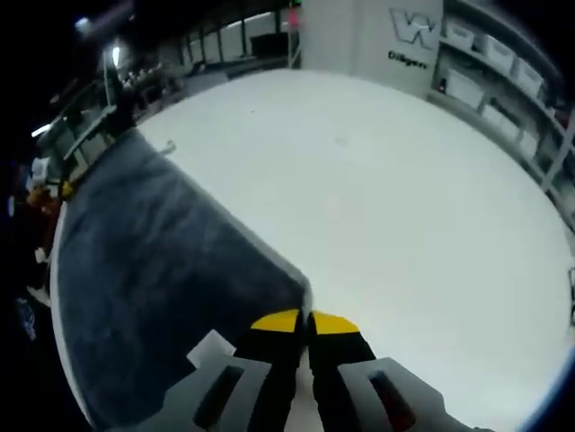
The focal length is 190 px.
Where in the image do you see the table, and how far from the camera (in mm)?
(405, 206), 175 mm

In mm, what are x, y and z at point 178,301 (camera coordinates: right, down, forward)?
(-90, 57, 112)

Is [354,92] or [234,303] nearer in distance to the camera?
[234,303]

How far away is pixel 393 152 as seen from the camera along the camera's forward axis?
23.4cm

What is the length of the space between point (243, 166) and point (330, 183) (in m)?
0.11

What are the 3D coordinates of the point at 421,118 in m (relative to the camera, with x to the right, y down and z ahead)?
(0.303, -0.266, 0.347)

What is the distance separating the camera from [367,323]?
0.11m

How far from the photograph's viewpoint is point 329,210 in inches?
6.77

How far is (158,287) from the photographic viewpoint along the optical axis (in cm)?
11.6

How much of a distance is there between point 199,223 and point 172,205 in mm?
52

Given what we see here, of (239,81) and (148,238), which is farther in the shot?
(239,81)

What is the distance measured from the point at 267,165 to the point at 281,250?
114 mm

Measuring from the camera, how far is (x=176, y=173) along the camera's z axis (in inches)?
8.52

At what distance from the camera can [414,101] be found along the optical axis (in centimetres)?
45.4

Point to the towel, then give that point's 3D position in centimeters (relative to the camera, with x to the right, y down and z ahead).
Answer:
(143,261), at (-14.4, 3.3, 12.9)

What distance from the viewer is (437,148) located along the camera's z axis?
0.26m

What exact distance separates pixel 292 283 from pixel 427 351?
0.385 feet

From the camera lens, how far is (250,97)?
40.1 cm

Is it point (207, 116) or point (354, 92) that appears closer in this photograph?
point (207, 116)
